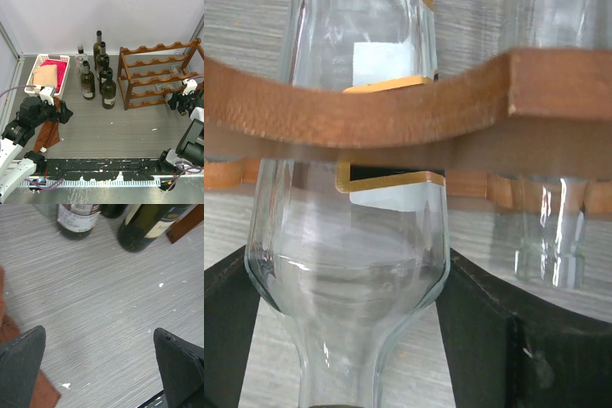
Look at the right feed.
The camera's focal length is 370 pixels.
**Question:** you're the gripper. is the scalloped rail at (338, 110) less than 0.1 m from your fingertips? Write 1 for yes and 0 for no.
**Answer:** 1

